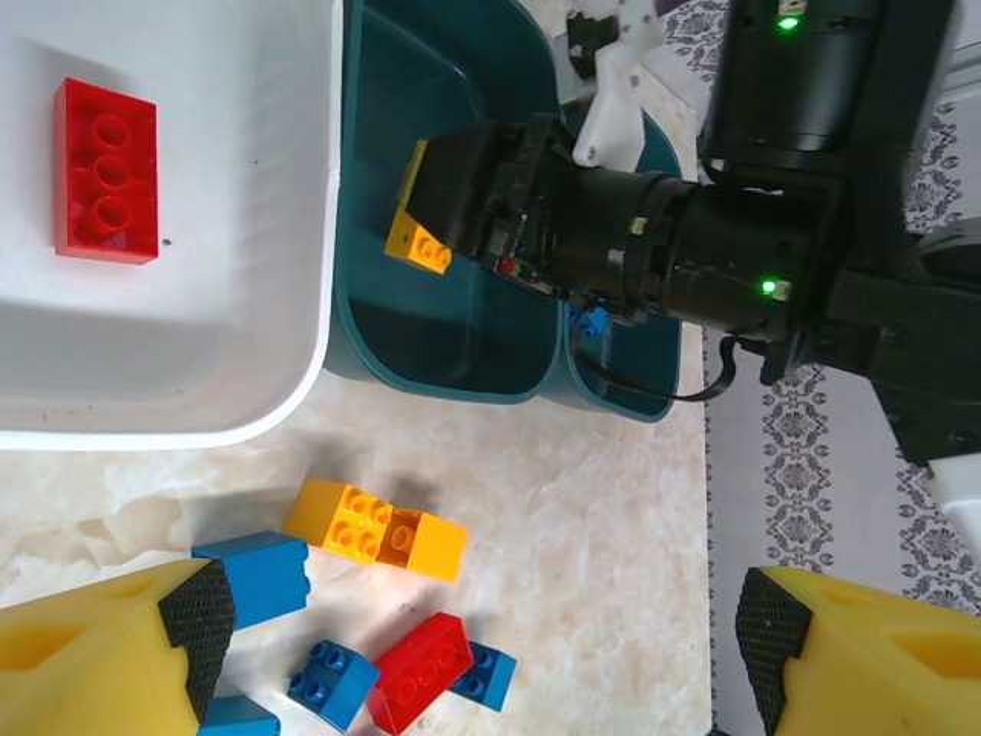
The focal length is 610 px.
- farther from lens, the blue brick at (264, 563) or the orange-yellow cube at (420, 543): The orange-yellow cube
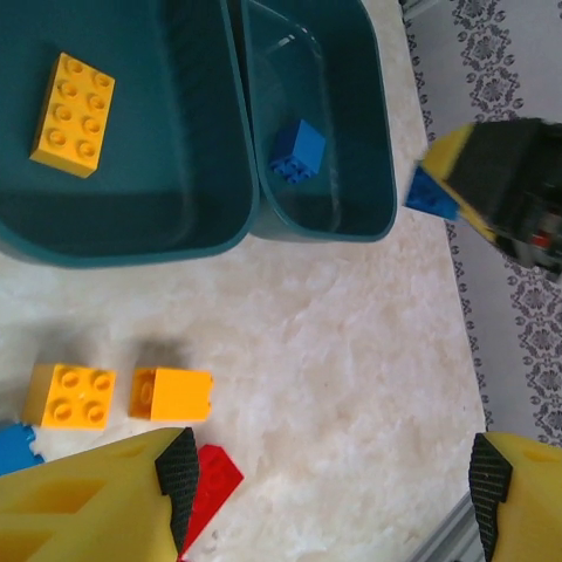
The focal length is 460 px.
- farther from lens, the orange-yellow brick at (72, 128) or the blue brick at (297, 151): The blue brick
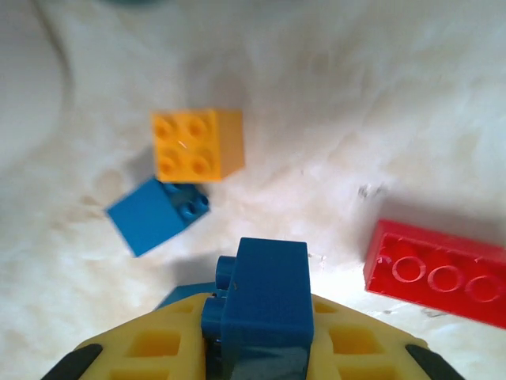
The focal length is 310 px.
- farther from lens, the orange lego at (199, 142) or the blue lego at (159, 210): The blue lego
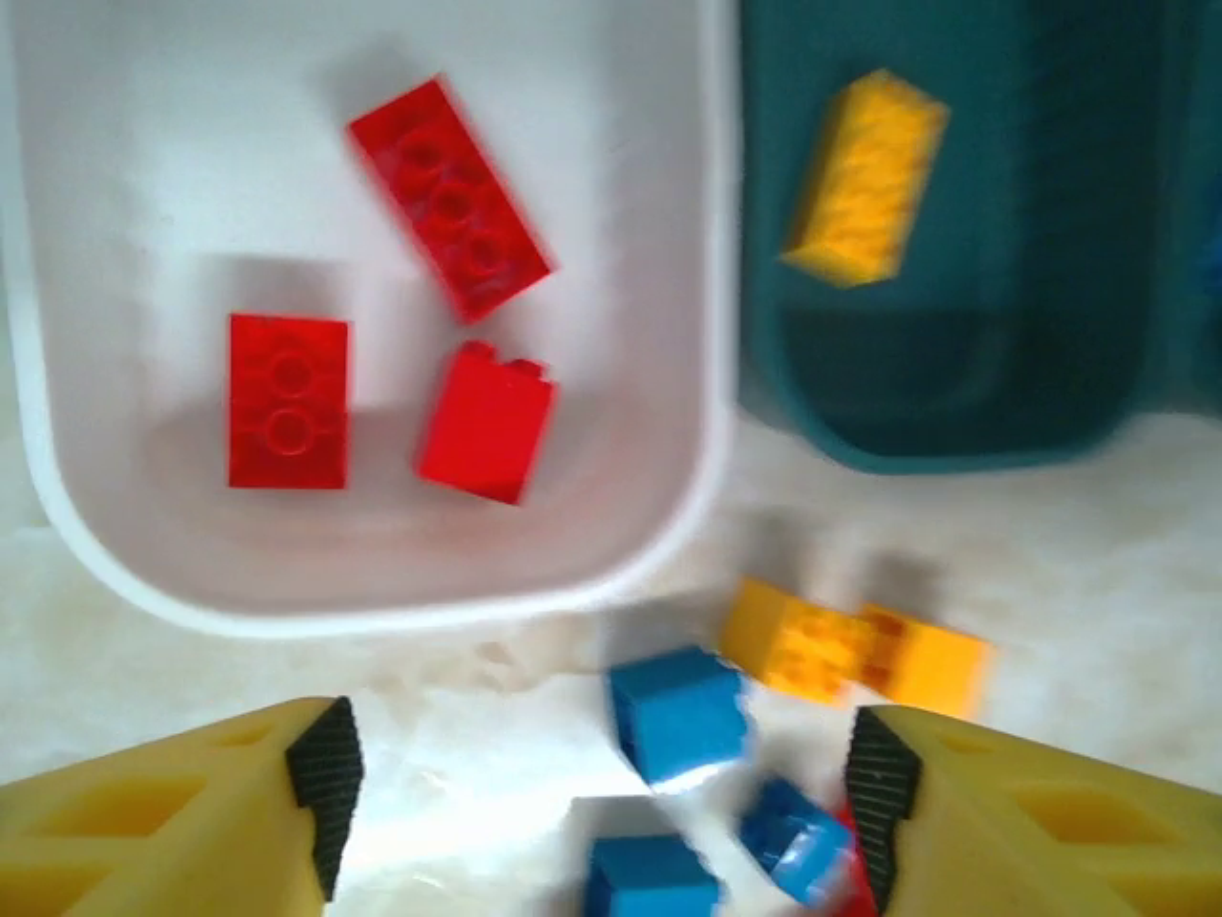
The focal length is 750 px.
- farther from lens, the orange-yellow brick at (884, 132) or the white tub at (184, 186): The orange-yellow brick
